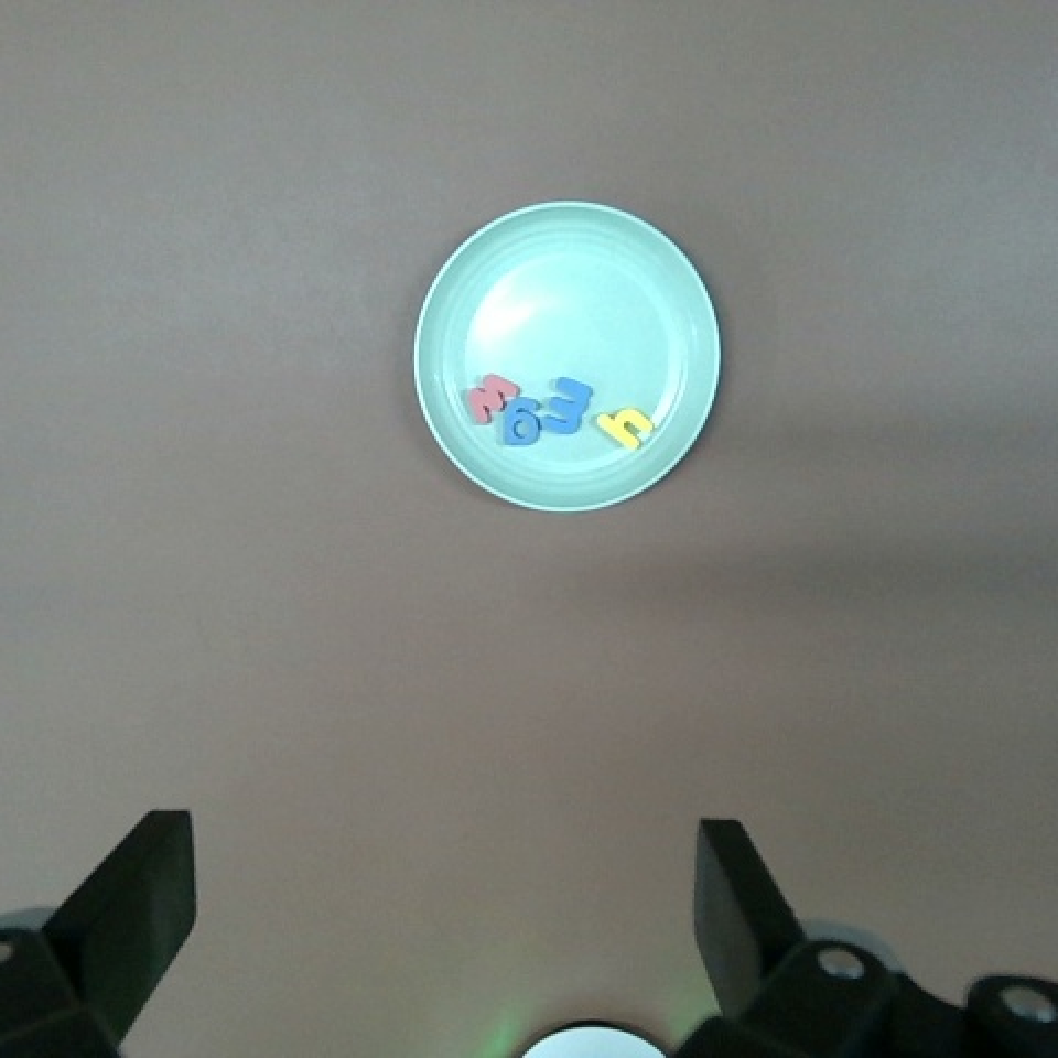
the blue plate near (x=569, y=331)_width = 199 mm
the blue plate near (x=569, y=331) depth = 574 mm
